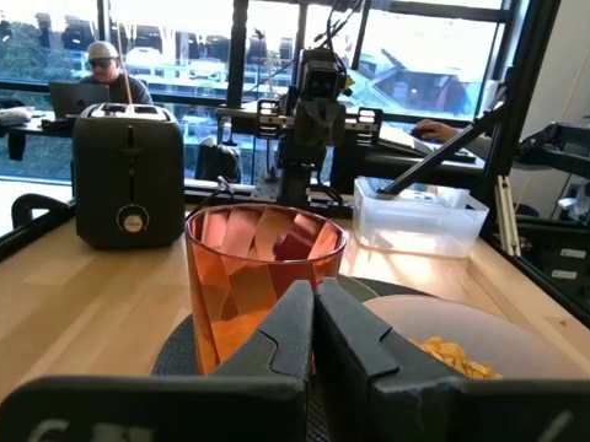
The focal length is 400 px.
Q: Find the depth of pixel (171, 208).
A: 533 millimetres.
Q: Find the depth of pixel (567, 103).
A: 3212 millimetres.
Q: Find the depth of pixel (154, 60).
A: 3336 millimetres.
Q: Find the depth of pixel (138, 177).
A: 500 millimetres.
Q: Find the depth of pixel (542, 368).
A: 316 millimetres.
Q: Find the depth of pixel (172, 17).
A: 3245 millimetres.
